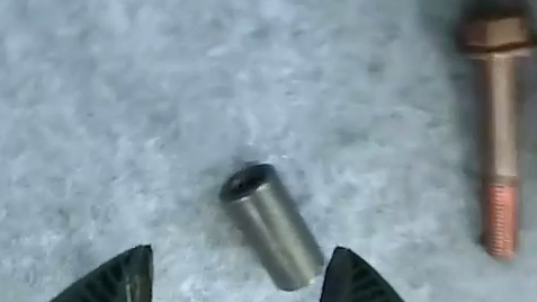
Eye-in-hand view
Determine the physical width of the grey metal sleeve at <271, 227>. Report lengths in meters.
0.017 meters
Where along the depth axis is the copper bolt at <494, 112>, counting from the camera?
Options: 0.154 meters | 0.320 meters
0.154 meters
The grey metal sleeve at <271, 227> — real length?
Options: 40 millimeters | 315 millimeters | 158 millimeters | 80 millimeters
40 millimeters
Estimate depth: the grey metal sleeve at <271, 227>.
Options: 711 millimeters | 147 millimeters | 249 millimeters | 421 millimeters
147 millimeters
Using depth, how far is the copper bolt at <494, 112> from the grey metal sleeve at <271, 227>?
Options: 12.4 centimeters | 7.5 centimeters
7.5 centimeters
